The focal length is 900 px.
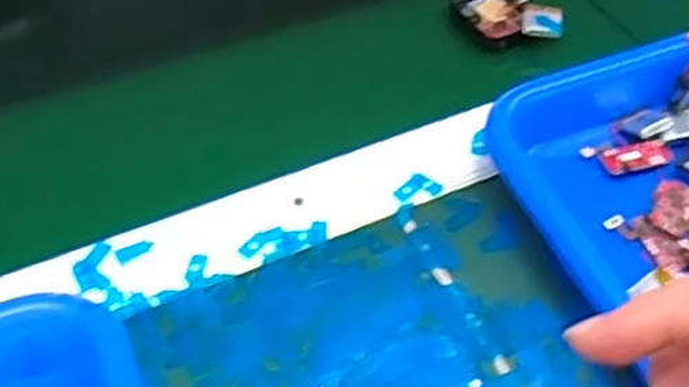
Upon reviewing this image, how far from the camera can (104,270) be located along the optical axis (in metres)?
0.378

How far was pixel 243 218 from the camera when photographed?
39.3 centimetres

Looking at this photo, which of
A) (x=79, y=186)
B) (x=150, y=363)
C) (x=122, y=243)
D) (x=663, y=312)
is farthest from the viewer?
(x=79, y=186)

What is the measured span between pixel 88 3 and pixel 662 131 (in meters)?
0.878

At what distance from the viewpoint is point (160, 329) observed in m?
0.360

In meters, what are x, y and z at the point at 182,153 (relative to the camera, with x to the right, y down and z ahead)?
(-0.134, -0.033, 0.770)

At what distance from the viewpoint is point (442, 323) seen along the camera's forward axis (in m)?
0.359

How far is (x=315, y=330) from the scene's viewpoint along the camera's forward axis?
35.7cm

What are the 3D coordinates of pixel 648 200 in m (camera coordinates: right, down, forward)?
(0.132, 0.003, 0.380)

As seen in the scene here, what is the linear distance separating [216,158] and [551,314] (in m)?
0.454

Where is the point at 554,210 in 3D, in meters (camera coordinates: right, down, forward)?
(0.084, 0.007, 0.353)

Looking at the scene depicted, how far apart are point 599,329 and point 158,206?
54.1cm

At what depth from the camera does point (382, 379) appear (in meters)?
0.342

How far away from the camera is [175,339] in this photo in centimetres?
35.7

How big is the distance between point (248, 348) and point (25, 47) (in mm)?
859

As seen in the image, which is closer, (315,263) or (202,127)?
(315,263)

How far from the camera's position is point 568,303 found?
360mm

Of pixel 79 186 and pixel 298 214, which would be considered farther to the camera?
pixel 79 186

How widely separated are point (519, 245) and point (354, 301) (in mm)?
75

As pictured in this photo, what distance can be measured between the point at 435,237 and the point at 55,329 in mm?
154

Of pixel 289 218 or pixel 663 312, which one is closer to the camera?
pixel 663 312

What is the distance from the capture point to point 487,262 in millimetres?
376

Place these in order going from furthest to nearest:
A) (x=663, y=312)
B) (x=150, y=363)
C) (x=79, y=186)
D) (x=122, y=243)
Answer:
(x=79, y=186) → (x=122, y=243) → (x=150, y=363) → (x=663, y=312)
